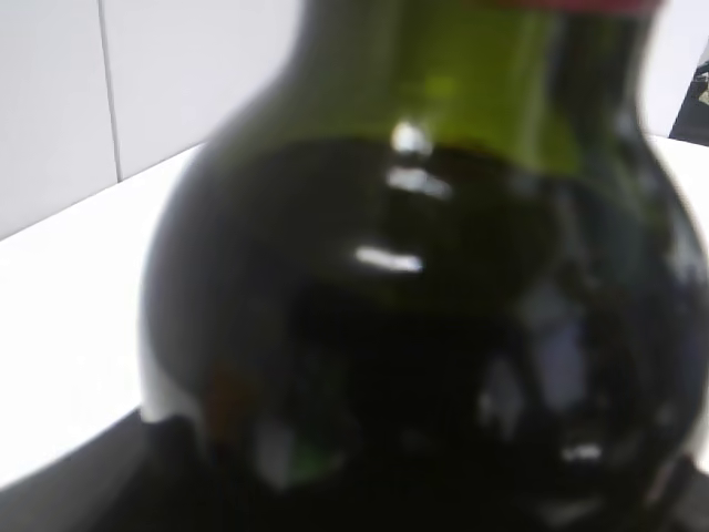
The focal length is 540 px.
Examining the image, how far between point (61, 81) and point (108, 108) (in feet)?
0.136

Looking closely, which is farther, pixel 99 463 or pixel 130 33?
pixel 130 33

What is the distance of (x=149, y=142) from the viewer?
0.418m

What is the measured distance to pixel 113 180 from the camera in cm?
39.2

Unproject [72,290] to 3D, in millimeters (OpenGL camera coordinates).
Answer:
(-148, -21, -284)

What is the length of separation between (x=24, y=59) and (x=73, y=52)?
35 mm

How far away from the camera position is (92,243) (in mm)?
325

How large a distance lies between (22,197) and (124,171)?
0.085 meters

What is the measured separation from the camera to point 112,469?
2.91 inches

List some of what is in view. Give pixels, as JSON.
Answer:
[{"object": "red wine", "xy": [443, 367]}]

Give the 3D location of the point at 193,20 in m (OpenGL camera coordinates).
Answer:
(-0.127, 0.178, -0.424)

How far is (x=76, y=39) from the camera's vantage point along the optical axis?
1.094 feet

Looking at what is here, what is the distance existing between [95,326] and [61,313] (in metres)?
0.020

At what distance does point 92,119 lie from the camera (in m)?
0.362

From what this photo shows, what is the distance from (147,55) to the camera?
0.393 meters

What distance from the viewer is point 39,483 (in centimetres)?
7.0

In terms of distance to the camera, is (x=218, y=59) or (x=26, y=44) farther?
(x=218, y=59)

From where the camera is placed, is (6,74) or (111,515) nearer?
(111,515)
